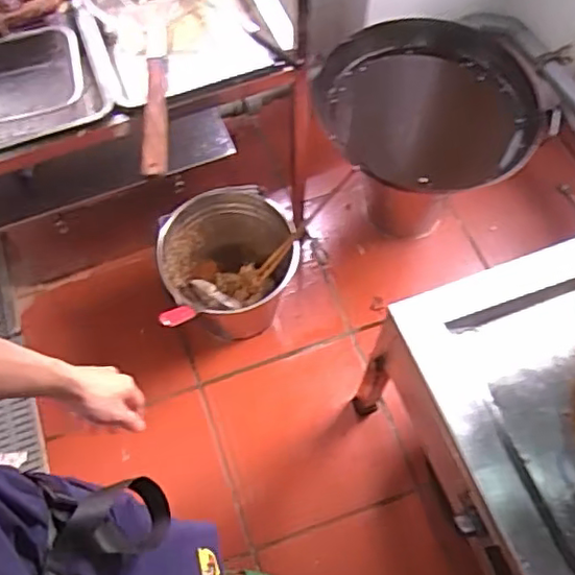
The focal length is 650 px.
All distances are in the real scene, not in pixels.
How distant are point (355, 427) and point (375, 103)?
81.6 centimetres

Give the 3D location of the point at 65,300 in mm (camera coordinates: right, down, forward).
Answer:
(-597, 34, 1706)

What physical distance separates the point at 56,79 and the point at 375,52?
75.2 centimetres

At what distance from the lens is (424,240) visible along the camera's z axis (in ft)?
5.720

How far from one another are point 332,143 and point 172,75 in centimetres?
49.4

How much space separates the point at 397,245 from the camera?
1749 mm

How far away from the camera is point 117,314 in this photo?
5.469 ft

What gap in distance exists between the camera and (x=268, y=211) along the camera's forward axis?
4.980 ft

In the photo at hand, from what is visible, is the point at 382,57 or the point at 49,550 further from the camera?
the point at 382,57

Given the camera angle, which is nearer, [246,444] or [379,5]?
[246,444]

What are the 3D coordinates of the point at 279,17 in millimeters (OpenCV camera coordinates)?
(-20, -610, 1458)

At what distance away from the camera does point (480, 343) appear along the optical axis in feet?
3.567

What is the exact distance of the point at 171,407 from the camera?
5.188 ft

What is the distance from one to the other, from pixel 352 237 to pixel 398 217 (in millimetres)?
133

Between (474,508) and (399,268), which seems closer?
(474,508)

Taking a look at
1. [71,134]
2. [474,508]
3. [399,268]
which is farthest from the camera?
[399,268]

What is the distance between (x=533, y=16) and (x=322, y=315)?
3.273 feet

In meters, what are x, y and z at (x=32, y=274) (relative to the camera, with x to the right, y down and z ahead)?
(-0.672, -0.033, 1.672)

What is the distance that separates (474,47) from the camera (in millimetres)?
1527

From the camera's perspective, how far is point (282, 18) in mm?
1466

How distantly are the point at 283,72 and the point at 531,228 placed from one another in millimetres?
1017

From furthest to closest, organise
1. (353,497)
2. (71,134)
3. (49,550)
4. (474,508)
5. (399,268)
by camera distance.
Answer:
(399,268)
(353,497)
(71,134)
(474,508)
(49,550)

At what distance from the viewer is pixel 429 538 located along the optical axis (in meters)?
1.402
